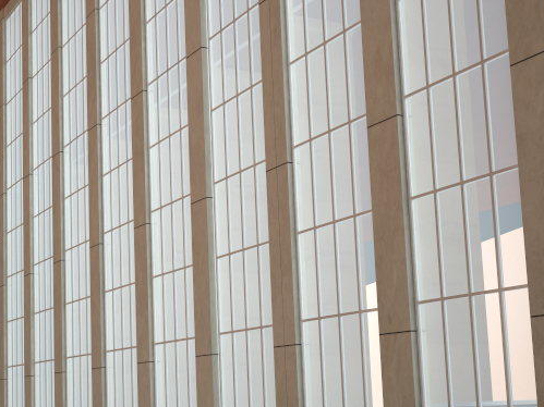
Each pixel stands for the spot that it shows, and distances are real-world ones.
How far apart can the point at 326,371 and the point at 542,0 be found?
7413mm

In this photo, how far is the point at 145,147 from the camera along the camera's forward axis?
81.0 ft

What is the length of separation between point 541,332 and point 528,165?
2.25m

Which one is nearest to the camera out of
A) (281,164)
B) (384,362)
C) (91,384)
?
(384,362)

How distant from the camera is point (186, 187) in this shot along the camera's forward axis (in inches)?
895

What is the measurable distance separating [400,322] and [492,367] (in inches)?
76.7

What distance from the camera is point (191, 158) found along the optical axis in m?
22.3

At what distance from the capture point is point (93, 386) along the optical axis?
26769 millimetres

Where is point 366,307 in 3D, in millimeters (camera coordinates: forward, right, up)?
(16500, 1599, -1774)

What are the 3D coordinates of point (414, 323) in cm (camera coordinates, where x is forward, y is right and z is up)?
(1533, 223, -190)

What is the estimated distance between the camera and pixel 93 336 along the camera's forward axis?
2700cm

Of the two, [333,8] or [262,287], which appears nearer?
[333,8]

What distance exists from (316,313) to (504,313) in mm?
4675

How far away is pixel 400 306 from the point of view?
15515 mm

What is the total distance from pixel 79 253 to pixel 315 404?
13.2m

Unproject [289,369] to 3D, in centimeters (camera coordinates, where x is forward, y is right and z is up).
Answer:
(1815, 33, -314)

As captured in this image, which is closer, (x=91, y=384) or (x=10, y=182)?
(x=91, y=384)

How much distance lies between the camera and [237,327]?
20.3m

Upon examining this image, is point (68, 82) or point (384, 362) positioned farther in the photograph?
point (68, 82)

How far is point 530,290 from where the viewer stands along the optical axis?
1324 cm

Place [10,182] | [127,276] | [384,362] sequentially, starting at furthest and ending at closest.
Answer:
1. [10,182]
2. [127,276]
3. [384,362]

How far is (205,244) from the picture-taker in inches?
843

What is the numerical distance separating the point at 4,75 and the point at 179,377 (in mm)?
18860
